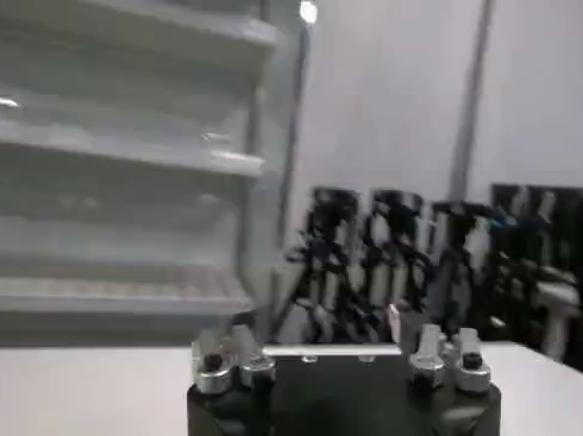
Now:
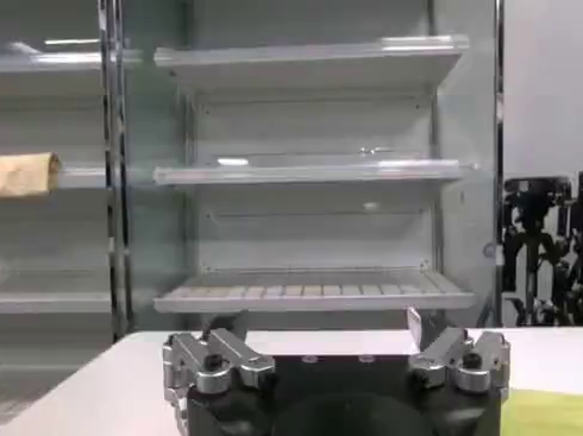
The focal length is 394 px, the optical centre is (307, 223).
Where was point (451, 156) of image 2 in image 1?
[261, 153]
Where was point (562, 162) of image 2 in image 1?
[370, 179]
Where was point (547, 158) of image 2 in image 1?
[358, 174]
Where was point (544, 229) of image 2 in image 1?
[336, 240]
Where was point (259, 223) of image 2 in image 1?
[21, 196]
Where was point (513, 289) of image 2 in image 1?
[307, 296]
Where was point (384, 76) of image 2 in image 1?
[199, 51]
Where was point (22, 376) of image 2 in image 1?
out of view
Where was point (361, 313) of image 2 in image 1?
[142, 314]
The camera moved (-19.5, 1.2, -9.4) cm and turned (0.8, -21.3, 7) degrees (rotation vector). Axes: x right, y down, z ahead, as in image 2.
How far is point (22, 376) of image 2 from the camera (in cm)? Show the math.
Same point in image 1: out of view, so can't triangulate
Estimated depth ≈ 141.1 cm
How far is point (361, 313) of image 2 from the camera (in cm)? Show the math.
Same point in image 1: (142, 314)
Lens distortion: small
Corrected for the turn = (142, 314) rotated by (-0.8, 21.3, -7) degrees = (308, 322)
Parallax in x = 308 − 361 = -53 px
Pixels from centre = 308 − 307 = 1 px
Depth = (focal length × move right − pixels from centre × move ahead) / parallax = (394 × (-19.5) − 1 × (-9.4)) / (-53) = (-7683 − (-9.4)) / (-53) = -7673.6 / (-53) = 144.8 cm
